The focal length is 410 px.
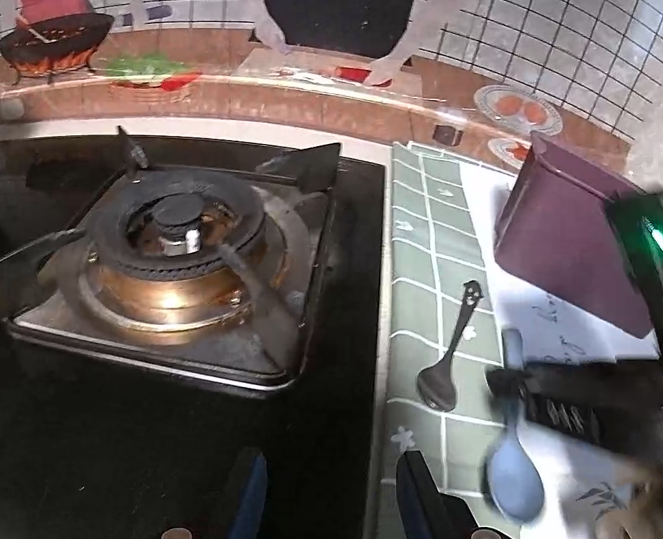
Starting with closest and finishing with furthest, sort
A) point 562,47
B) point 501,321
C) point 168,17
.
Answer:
1. point 501,321
2. point 562,47
3. point 168,17

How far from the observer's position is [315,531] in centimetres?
15.7

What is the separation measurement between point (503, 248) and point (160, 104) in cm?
43.4

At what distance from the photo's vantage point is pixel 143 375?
8.00 inches

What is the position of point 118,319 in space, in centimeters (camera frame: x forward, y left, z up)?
(22.6, 13.0, -2.6)

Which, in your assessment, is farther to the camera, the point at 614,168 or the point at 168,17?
the point at 614,168

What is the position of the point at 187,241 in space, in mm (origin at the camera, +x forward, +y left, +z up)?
(251, 91, 20)

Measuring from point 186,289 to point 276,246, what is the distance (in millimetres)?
83

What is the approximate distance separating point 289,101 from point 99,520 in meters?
0.454

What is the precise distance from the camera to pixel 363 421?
205 mm

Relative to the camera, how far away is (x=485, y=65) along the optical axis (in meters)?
0.411

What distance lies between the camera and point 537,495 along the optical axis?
187 millimetres

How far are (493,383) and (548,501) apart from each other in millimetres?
82

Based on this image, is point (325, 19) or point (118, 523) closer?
point (118, 523)

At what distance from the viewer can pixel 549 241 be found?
0.300 m

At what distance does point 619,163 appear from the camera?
1.458ft

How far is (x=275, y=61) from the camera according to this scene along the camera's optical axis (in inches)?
17.40

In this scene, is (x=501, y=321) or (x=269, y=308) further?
(x=501, y=321)

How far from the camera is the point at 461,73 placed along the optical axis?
423 mm

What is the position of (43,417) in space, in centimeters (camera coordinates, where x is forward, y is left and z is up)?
(17.2, 15.7, -7.2)

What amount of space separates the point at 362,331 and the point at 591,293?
0.715 feet

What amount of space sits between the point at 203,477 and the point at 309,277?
0.474 ft

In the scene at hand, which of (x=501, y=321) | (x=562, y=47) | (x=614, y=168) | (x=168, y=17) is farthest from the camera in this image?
(x=614, y=168)
